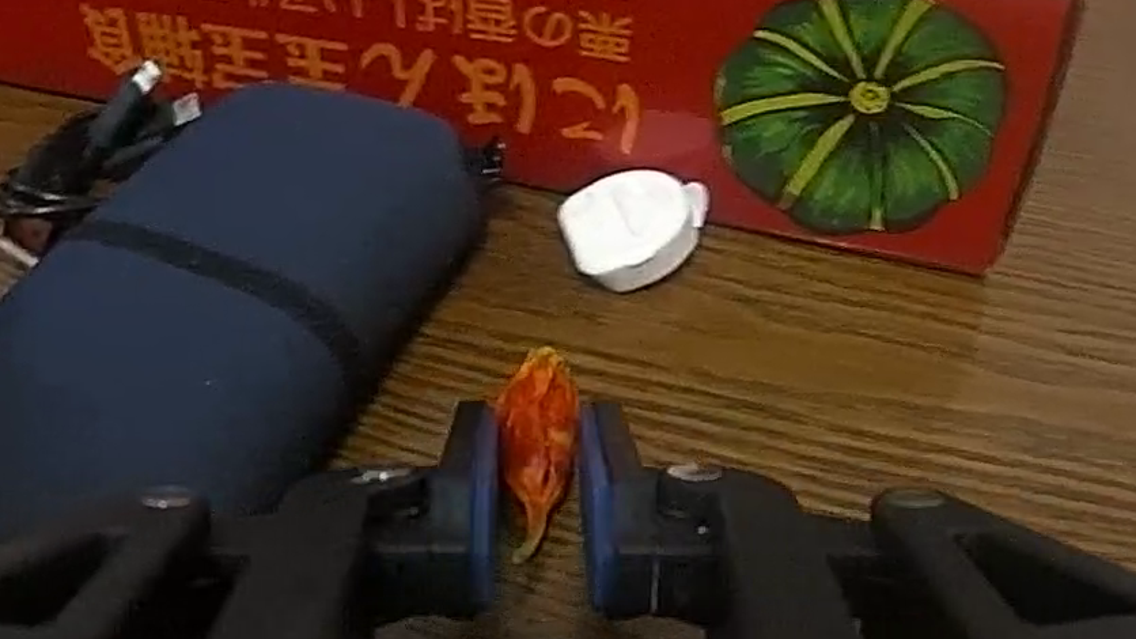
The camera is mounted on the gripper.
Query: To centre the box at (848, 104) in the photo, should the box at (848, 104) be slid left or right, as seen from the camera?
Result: left
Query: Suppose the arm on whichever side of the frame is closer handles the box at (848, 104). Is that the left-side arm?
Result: no
